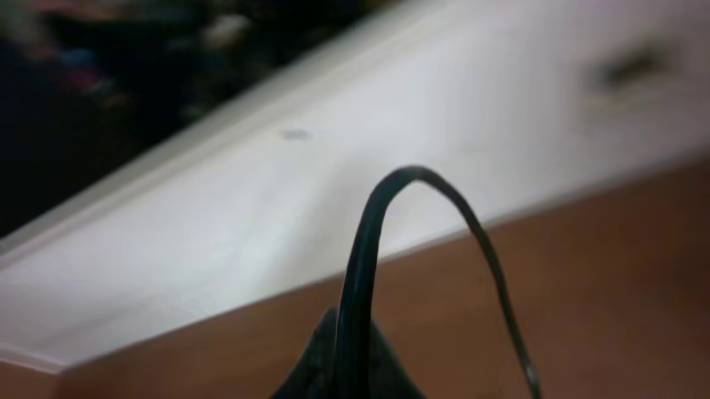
[INFO] range the spot at column 342, row 192 to the spot at column 327, row 294 (cm): 25
[INFO] the spot at column 327, row 294 or the spot at column 342, row 370 farther away: spot at column 327, row 294
[INFO] the spot at column 176, row 354 z distance from camera (cm): 82
[INFO] shallower of the spot at column 430, row 60 and the spot at column 414, row 249: spot at column 430, row 60
[INFO] the spot at column 342, row 192 vs the spot at column 609, row 376 farther: spot at column 342, row 192
[INFO] distance from the spot at column 414, row 249 to the spot at column 430, row 60 (cm): 36
[INFO] spatial distance the spot at column 609, row 376 to the spot at column 176, row 354 (cm): 83
